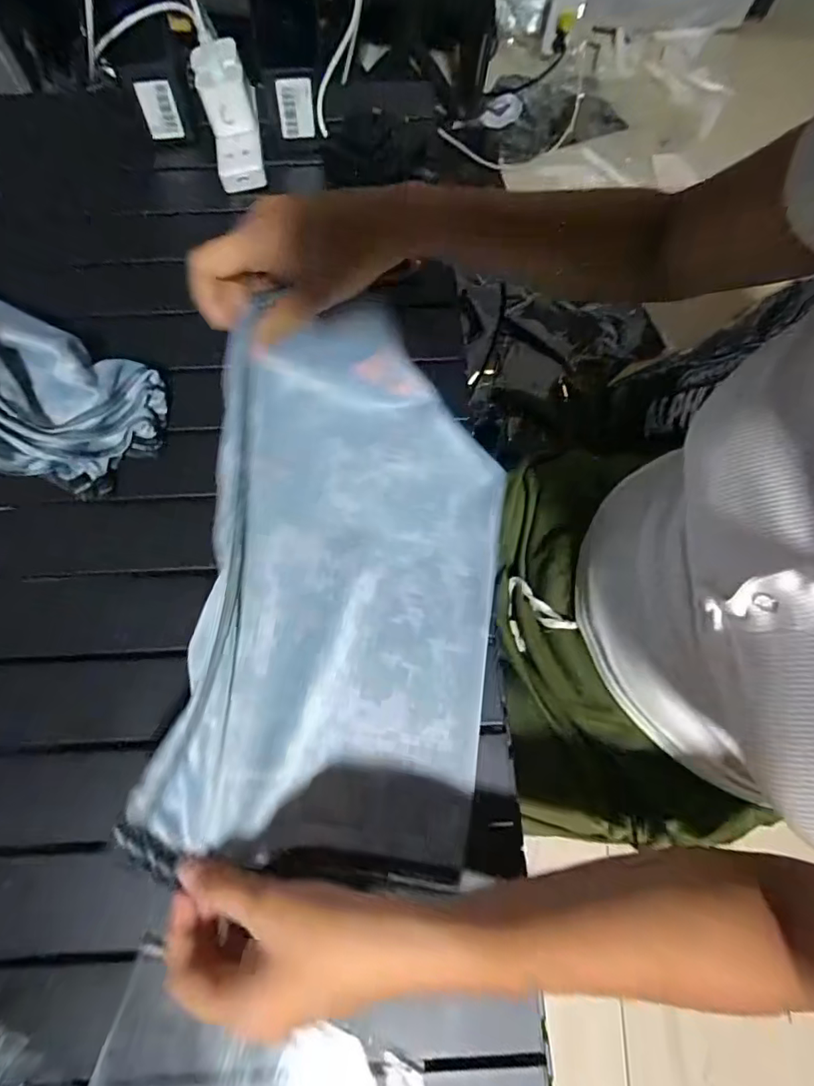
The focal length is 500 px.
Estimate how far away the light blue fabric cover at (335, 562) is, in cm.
32.3
